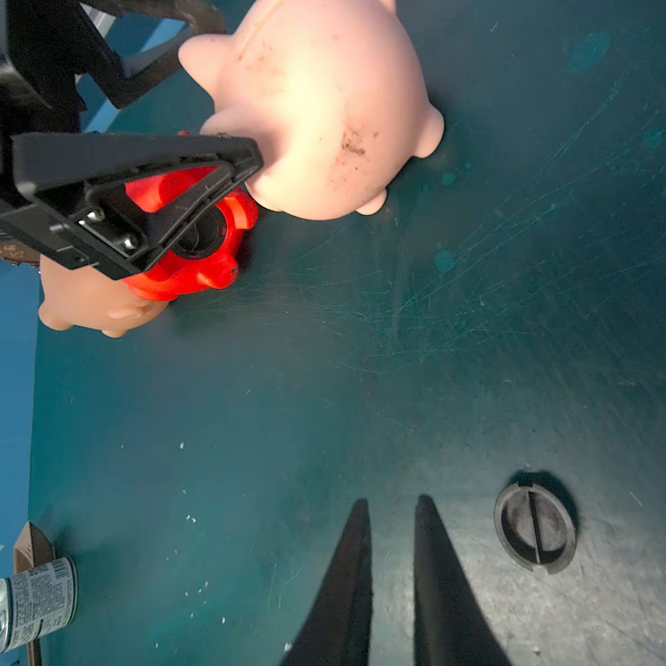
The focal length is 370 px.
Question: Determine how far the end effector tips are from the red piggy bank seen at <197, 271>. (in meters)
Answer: 0.270 m, roughly.

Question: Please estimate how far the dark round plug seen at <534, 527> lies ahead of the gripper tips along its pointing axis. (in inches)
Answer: 2.0 in in the pointing direction.

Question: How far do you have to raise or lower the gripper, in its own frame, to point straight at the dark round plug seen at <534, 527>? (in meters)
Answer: Shift 0.070 m down.

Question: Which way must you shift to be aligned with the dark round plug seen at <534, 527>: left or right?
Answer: My answer: right.

